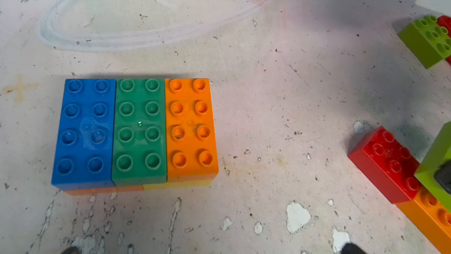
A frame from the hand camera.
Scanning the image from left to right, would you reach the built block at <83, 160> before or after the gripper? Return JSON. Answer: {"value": "before"}
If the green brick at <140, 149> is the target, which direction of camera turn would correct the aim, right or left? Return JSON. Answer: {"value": "left"}
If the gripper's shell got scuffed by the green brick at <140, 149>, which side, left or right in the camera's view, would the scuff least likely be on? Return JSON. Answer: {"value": "right"}
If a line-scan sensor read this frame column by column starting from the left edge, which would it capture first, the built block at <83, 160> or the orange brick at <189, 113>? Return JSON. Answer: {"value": "the built block"}
